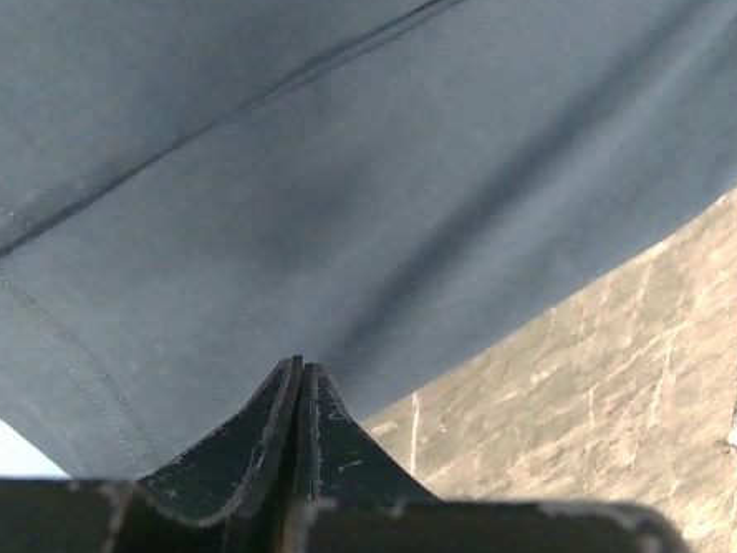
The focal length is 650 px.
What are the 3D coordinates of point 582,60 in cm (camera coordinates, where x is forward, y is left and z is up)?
(17.8, -5.7, 5.7)

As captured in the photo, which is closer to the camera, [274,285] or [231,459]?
[231,459]

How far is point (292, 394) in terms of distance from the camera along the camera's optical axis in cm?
11.8

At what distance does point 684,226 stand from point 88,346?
18.8 cm

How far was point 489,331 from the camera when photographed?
0.211m

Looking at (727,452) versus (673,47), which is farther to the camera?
(727,452)

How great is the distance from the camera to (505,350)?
0.226 m

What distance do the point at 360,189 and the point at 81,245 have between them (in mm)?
74

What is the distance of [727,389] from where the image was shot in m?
0.277

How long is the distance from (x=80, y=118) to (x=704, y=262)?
0.205 metres

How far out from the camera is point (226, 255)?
0.575 feet

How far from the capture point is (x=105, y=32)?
13.9 cm

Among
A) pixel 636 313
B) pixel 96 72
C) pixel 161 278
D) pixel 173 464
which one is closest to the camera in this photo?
pixel 173 464

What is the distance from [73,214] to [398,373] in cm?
10.8

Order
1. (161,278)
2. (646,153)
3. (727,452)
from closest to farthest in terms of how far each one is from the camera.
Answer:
1. (161,278)
2. (646,153)
3. (727,452)

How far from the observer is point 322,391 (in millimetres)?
119

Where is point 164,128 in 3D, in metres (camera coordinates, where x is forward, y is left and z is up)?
(0.154, 0.049, 0.036)

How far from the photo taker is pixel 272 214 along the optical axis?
0.173 meters

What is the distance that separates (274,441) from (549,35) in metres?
0.131

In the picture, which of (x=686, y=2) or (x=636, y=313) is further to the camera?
(x=636, y=313)

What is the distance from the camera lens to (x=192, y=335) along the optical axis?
7.28 inches

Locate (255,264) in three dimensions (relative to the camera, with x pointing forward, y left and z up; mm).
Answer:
(179, 31, 3)

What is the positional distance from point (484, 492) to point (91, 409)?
0.525ft
